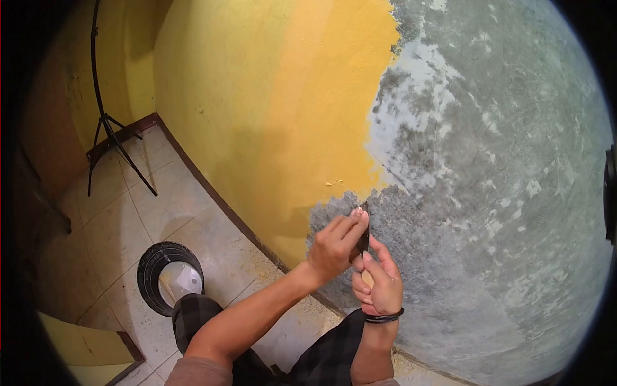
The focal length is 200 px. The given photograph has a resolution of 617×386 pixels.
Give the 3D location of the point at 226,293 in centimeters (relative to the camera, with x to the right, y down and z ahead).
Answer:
(-35.6, 39.1, 64.8)

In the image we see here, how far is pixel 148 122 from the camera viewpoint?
90.4 centimetres

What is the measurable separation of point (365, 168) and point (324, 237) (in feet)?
0.419

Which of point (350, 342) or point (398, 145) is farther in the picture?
point (350, 342)

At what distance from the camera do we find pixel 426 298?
371 millimetres

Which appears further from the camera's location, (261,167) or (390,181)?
(261,167)

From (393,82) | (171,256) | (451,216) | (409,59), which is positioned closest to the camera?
(409,59)

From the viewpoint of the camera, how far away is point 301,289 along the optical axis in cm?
30.7

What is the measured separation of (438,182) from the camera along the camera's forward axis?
0.802ft

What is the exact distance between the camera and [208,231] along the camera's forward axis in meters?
0.780

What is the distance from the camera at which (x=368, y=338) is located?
0.269 metres

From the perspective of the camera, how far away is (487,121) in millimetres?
158

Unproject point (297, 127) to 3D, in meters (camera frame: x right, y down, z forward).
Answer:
(-0.035, -0.122, 0.348)

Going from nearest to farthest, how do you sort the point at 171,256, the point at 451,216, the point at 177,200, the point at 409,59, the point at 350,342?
the point at 409,59
the point at 451,216
the point at 350,342
the point at 171,256
the point at 177,200

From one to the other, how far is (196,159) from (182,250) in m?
0.436

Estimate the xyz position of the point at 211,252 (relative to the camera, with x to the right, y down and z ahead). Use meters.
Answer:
(-0.438, 0.243, 0.718)

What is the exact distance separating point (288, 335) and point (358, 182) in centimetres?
67.4

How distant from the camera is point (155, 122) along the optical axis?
93.7 centimetres

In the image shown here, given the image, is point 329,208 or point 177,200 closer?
point 329,208

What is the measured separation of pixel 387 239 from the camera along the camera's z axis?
35.8 centimetres

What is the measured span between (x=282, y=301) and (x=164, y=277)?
523 millimetres

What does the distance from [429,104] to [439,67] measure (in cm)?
5.1

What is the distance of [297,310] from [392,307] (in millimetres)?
579
